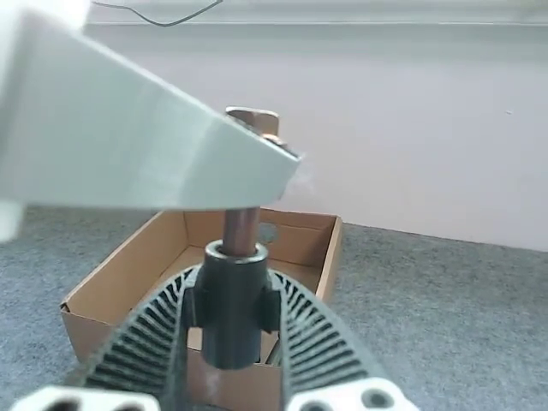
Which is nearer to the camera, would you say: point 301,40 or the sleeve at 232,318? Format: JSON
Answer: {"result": "sleeve at 232,318"}
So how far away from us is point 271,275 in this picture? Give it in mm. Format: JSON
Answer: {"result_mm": 118}
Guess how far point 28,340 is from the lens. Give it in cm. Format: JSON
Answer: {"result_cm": 35.9}
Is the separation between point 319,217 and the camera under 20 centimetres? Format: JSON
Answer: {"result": false}
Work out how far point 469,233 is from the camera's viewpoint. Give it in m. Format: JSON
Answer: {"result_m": 0.468}
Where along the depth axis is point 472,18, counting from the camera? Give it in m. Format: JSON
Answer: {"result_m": 0.346}
